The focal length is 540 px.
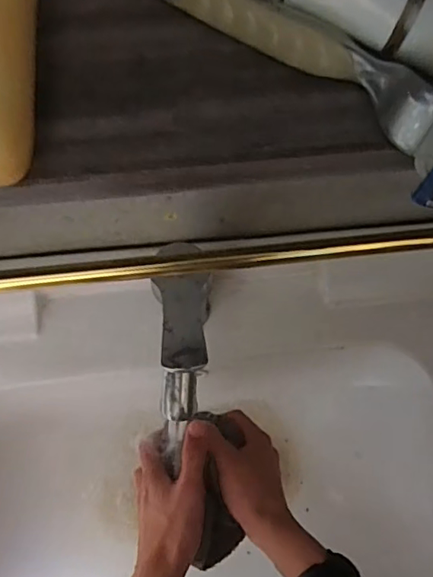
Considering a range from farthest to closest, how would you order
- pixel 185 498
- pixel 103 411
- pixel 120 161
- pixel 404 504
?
1. pixel 103 411
2. pixel 404 504
3. pixel 185 498
4. pixel 120 161

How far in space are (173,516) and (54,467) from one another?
0.227m

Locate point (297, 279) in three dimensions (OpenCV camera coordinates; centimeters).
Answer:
(8.8, -0.7, 57.6)

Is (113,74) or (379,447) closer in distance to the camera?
(113,74)

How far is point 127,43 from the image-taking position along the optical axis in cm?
15.7

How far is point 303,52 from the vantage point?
0.149 metres

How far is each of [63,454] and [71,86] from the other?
53.0 cm

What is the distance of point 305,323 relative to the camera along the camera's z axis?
58.9 cm

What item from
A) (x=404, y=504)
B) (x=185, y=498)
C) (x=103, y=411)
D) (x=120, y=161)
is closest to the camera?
(x=120, y=161)

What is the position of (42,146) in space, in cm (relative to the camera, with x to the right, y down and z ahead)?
(-4.5, -3.6, 14.8)

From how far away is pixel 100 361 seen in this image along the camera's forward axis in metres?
0.625

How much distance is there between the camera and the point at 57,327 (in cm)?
59.3

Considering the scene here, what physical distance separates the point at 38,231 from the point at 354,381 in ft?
1.266

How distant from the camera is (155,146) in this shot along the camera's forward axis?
15.2cm

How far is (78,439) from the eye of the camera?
615 millimetres

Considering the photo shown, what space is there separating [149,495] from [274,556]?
4.70 inches

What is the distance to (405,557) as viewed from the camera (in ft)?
1.805

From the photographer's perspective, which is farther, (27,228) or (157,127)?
(27,228)

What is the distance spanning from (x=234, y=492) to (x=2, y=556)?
0.936 feet

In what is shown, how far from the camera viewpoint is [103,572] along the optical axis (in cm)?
59.7

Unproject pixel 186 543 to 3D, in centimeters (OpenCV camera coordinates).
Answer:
(-2.4, 20.9, 41.8)

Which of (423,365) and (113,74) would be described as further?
(423,365)

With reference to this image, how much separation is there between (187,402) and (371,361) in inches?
10.71
